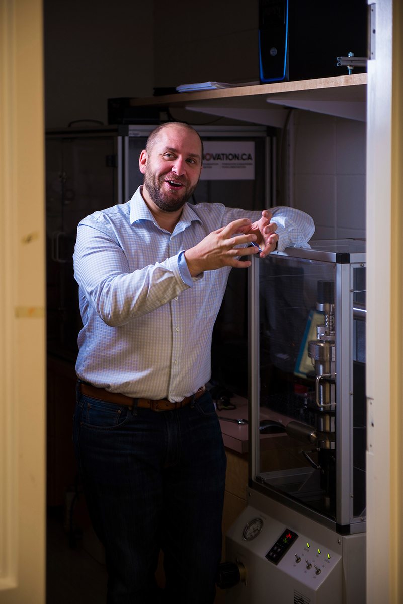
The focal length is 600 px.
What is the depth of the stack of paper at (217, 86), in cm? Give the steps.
Edges: (175, 89), (258, 80)
True size ~ 28.6 cm
Size in the image = sqrt((258 - 175)**2 + (89 - 80)**2) = 83 px
Depth = focal length * true size / size in the image = 600 * 28.6 / 83 = 206.7 cm
